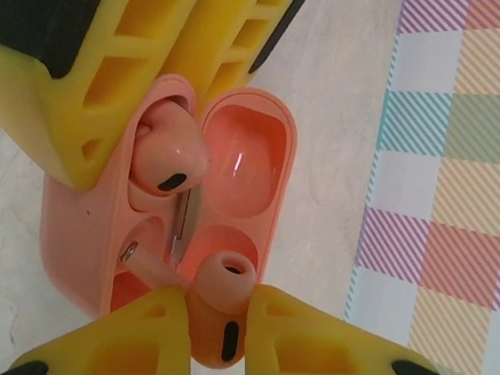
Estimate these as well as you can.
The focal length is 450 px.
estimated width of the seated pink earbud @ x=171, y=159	1.4 centimetres
